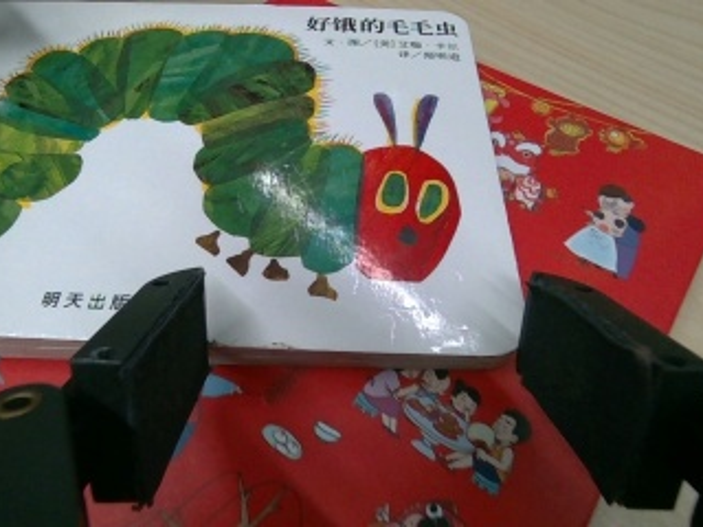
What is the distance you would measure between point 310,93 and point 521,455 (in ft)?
0.346

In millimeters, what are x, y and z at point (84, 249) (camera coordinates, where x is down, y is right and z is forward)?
(-3, -55, 95)

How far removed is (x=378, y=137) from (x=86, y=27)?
0.111 meters

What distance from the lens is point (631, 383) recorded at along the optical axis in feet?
0.219

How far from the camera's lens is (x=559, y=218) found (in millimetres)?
137

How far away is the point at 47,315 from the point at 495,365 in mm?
90

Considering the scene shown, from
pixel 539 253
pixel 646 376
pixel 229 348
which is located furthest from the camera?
pixel 539 253

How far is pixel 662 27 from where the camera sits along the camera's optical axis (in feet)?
0.675

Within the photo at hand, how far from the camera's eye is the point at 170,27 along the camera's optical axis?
155mm

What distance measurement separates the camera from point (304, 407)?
10.7cm

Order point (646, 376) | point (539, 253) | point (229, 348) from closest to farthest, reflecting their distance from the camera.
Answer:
1. point (646, 376)
2. point (229, 348)
3. point (539, 253)

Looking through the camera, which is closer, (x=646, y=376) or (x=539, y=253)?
(x=646, y=376)

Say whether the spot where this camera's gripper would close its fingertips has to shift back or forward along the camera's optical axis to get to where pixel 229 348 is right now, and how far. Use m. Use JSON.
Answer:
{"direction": "back", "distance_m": 0.025}

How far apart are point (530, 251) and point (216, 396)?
8.9cm

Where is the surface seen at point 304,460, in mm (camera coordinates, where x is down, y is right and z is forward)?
(42, -10, 101)

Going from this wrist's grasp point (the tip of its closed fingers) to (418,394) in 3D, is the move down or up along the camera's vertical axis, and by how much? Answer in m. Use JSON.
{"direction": "down", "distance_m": 0.023}

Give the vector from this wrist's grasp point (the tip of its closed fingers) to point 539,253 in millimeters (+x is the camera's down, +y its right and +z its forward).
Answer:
(-9, 49, 18)

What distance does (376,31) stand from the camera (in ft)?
0.524

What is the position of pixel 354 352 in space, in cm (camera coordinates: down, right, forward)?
(1.7, 0.0, 9.1)

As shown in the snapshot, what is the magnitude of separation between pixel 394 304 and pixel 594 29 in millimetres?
178

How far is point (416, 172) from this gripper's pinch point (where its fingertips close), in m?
0.032

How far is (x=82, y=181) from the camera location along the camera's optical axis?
0.106m

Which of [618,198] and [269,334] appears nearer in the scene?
[269,334]

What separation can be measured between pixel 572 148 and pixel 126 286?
134 mm

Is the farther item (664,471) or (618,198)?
(618,198)

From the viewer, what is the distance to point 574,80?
0.613 ft

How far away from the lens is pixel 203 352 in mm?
84
